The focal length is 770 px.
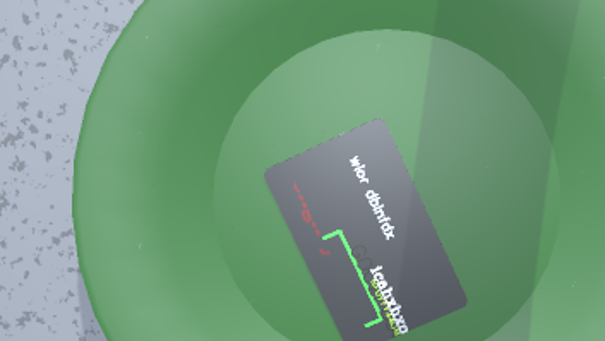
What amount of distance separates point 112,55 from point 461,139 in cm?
14.0

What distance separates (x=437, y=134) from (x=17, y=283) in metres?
0.189

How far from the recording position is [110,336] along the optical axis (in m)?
0.313

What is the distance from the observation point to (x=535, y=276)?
31.3 centimetres

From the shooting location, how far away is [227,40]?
299 mm

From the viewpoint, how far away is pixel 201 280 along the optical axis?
321 millimetres

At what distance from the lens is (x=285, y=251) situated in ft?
1.048

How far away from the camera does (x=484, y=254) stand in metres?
0.313

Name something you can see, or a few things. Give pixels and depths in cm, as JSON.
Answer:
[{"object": "card", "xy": [365, 237], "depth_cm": 31.5}, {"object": "plate", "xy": [482, 127], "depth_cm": 30.4}]

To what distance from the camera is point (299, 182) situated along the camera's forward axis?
313mm

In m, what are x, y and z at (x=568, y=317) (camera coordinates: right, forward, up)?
(0.107, 0.310, -0.059)

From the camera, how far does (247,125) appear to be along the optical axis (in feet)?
1.021

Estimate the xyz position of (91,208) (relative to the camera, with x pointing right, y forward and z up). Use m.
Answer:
(-0.083, 0.306, -0.015)
